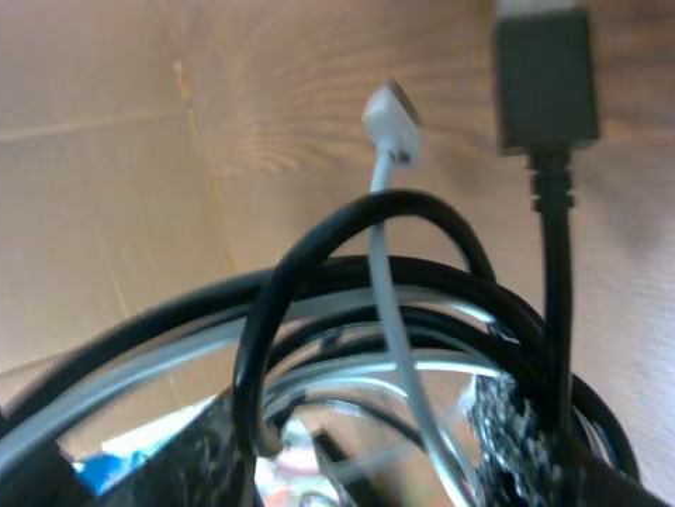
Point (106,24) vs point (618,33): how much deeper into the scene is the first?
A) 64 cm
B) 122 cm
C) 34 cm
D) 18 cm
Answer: A) 64 cm
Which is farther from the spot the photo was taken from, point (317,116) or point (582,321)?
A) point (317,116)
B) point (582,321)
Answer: A) point (317,116)
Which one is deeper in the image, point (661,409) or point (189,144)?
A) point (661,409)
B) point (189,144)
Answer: B) point (189,144)
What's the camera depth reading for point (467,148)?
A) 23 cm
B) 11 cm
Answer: A) 23 cm
